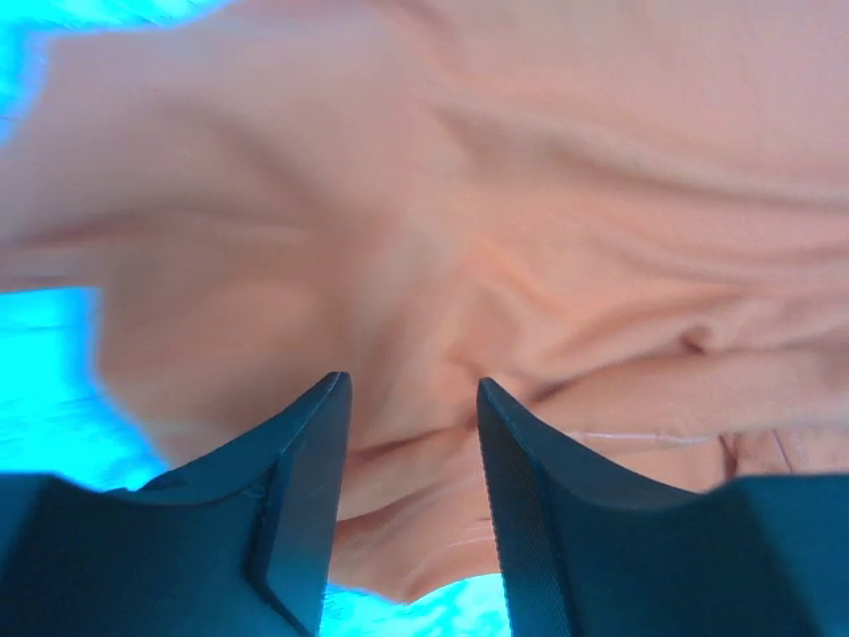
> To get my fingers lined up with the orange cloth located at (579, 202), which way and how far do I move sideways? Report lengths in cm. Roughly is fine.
6 cm right
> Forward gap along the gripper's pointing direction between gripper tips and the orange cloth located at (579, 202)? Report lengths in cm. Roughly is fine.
8 cm
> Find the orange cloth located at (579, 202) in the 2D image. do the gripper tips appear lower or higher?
lower
